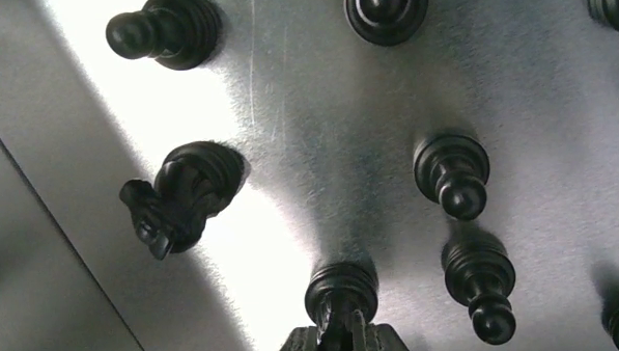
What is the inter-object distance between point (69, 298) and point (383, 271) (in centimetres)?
8.9

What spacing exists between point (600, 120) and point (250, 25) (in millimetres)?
76

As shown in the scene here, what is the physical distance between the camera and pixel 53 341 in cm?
13.5

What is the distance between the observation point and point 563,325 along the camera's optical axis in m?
0.105

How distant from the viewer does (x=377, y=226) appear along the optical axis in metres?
0.105

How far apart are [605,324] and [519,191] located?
0.137ft

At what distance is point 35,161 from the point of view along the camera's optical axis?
0.116m

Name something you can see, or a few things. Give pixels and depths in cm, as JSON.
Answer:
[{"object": "knight", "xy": [178, 190], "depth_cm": 9.1}]

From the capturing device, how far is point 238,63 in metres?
0.099

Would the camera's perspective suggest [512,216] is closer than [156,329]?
Yes

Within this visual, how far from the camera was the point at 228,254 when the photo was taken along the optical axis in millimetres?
115

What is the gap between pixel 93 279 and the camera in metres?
0.125

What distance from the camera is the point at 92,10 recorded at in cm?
10.1

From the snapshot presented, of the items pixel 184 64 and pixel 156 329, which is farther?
pixel 156 329

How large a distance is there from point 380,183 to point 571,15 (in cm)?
5.1

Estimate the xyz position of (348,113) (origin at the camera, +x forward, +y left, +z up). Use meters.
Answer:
(0.098, -0.009, 0.013)

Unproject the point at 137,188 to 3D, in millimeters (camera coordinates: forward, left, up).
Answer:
(86, 32, -3)
